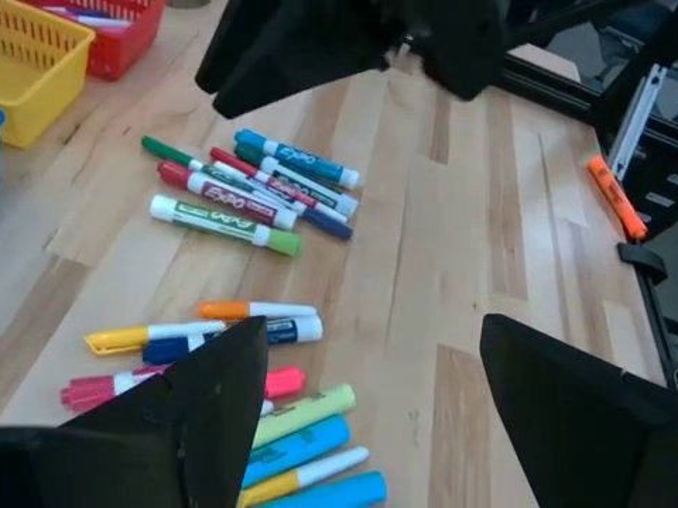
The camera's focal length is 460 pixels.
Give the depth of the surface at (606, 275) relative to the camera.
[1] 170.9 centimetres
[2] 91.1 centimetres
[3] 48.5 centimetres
3

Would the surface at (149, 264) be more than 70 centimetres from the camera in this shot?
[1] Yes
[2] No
2

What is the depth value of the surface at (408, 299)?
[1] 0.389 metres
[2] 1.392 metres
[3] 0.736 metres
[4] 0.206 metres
1

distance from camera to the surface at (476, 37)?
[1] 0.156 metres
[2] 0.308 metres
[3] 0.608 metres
1

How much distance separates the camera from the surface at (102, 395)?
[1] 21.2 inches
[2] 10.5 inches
2

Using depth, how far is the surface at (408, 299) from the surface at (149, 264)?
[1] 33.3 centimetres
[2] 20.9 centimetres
2

